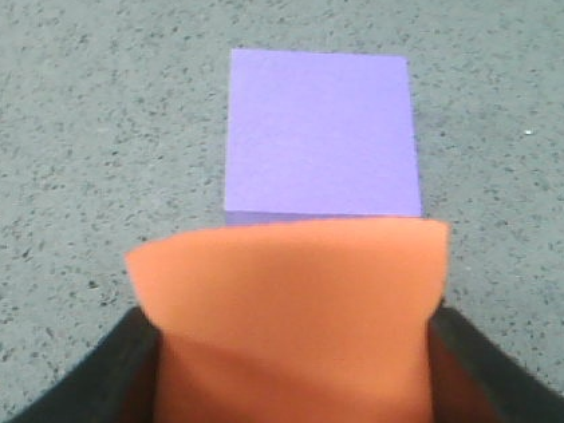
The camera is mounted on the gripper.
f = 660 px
| the spot at (225, 387) vs the spot at (386, 130) farther | The spot at (386, 130) |
| the spot at (87, 155) range from camera | 10.6 inches |
| distance from the spot at (314, 180) to the spot at (87, 316) | 4.0 inches |
| camera depth of the spot at (87, 316) | 9.5 inches |
| measured depth of the spot at (314, 180) | 7.9 inches |
| distance from camera to the spot at (248, 364) | 4.3 inches |
| the spot at (166, 343) distance from viewpoint | 4.3 inches |
